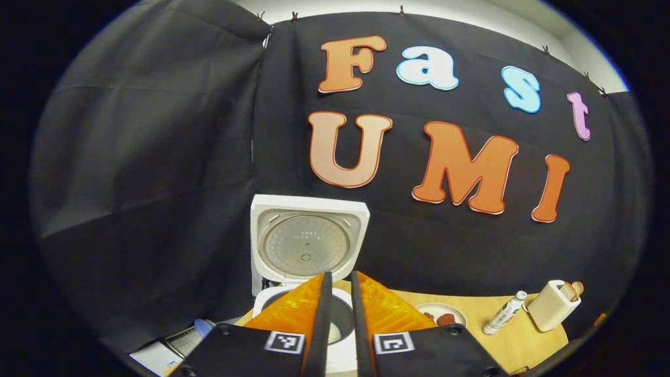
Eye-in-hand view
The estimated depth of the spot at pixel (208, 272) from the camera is 72.8 cm.
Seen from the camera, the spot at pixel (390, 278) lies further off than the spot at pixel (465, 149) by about 16.3 cm.
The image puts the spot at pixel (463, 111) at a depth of 57.9 cm.
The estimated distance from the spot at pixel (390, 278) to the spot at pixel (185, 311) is 92.6 cm.
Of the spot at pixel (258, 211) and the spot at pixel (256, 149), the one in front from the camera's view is the spot at pixel (258, 211).
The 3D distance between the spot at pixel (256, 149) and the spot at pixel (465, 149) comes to 89.0 cm.
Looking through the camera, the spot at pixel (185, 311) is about 58.0 cm away.
